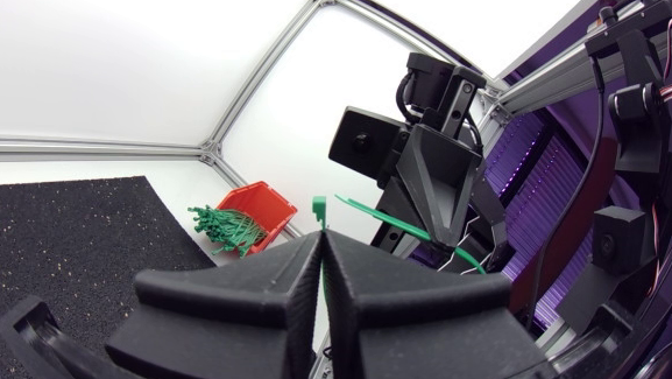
Please compare the point at [457, 134] and the point at [310, 88] and say which is nearer to the camera.
Answer:
The point at [457, 134].
From the point at [504, 43], how far is the point at [220, 112]?
Answer:
Approx. 917 mm.
Compare the depth of the point at [200, 47] and the point at [504, 43]; which is closer to the camera?
Answer:
The point at [504, 43].
What is the distance between the camera and the point at [149, 177]?
Answer:
Approx. 579 mm.
Is the point at [220, 112] located more distant from the camera compared to the point at [149, 148]? Yes or no?
Answer:
Yes.
How far is the point at [310, 88] away from the point at [149, 148]?
Answer:
Approx. 548 mm.
What is the Euclidean distance between the point at [457, 134] and the point at [149, 177]?
Answer:
Approx. 711 mm.
